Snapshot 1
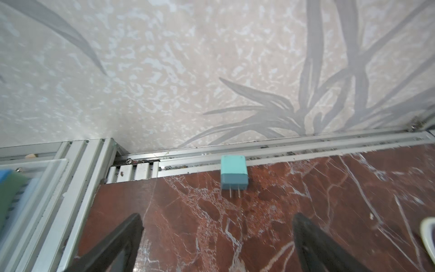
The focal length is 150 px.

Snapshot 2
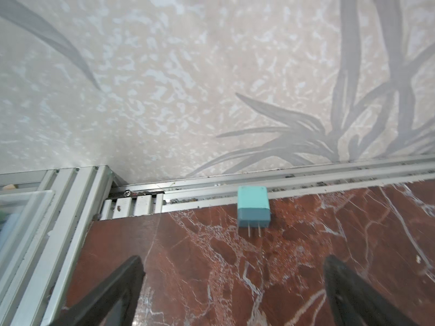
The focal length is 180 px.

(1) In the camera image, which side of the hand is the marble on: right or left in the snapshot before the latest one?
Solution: right
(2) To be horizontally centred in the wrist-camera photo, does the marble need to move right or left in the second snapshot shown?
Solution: left
